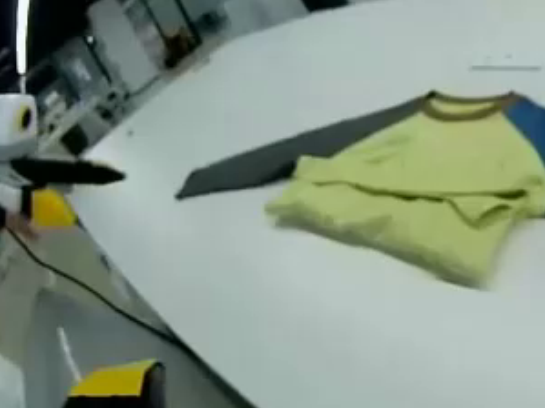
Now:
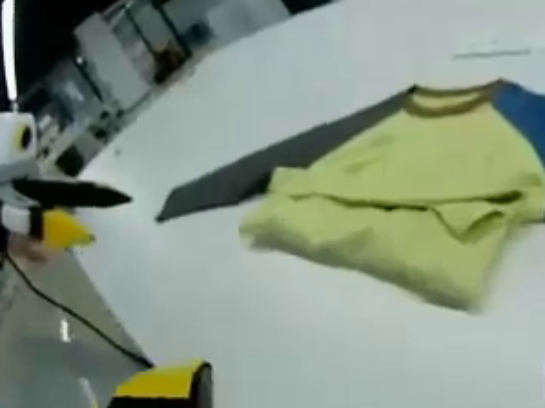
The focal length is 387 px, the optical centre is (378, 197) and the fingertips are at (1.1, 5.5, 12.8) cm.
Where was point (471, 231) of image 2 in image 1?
[482, 219]
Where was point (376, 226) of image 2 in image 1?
[395, 214]
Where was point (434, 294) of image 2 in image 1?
[445, 271]
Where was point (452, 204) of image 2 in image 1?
[466, 197]
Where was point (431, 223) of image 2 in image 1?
[446, 212]
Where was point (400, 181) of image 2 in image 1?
[418, 175]
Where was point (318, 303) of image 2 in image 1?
[338, 277]
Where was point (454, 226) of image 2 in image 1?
[468, 215]
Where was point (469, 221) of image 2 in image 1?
[480, 211]
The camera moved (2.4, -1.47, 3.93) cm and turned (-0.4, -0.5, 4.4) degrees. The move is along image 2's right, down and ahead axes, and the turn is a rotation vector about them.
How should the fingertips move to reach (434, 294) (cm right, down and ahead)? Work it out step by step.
Same point in image 1: (445, 271)
Lens distortion: small
With the camera's turn undone = (445, 271) rotated by (0.4, 0.5, -4.4) degrees = (454, 263)
Disparity in y = 263 - 294 = -31 px
Pixels from centre = 263 - 197 = 66 px
Depth = (focal length * move down - pixels from centre * move ahead) / disparity = (387 * (-1.47) - 66 * 3.93) / (-31) = (-568.89 - 259.38) / (-31) = -828.27 / (-31) = 26.7 cm
Right of the camera ≈ 4.0 cm
Down from the camera ≈ 6.9 cm
From the fingertips = (right, down, depth) - fingertips = (4.0, 6.9, 26.7) - (1.1, 5.5, 12.8) = (2.9, 1.4, 13.9) cm
If I closed now, would that point be between the fingertips? no
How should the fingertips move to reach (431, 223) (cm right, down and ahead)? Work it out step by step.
Same point in image 1: (446, 212)
Lens distortion: too large to triangulate
Estimated depth ≈ 31.5 cm
Right of the camera = (x - centre x) * depth / focal length = (431 - 378) * 31.5 / 387 = 4.3 cm
Down from the camera = (y - centre y) * depth / focal length = (223 - 197) * 31.5 / 387 = 2.1 cm
From the fingertips = (right, down, depth) - fingertips = (4.3, 2.1, 31.5) - (1.1, 5.5, 12.8) = (3.2, -3.4, 18.7) cm
If I closed now, would that point be between the fingertips? no
